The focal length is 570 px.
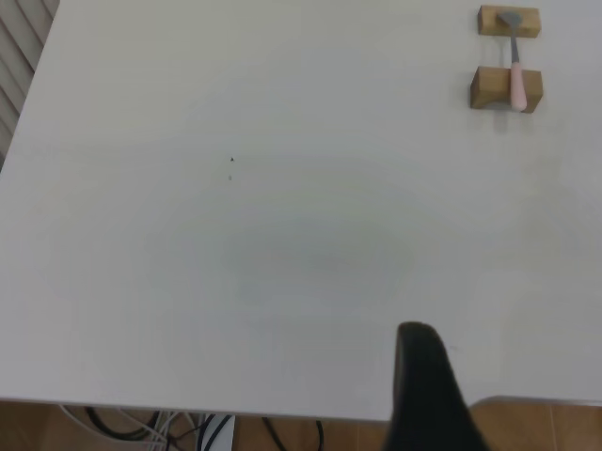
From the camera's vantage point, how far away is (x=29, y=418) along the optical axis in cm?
129.8

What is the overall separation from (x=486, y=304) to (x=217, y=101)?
1.107 feet

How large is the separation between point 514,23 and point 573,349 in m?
0.355

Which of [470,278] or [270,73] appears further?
[270,73]

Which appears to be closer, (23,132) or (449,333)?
(449,333)

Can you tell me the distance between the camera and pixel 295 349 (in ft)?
1.605

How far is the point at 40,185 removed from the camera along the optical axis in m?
0.565

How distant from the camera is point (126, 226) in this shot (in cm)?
54.4

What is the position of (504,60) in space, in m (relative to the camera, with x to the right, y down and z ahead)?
(0.213, -0.185, 0.626)

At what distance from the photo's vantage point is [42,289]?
1.696ft

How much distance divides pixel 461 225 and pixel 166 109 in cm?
32.3

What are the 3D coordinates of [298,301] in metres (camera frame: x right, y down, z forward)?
(-0.008, 0.061, 0.509)

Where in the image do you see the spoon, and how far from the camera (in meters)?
(515, 80), 0.565 meters

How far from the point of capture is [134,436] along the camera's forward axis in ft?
4.165

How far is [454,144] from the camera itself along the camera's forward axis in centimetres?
58.0

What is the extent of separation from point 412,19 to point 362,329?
14.50 inches

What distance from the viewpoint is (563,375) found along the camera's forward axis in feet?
1.562

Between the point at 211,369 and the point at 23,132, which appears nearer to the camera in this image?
the point at 211,369
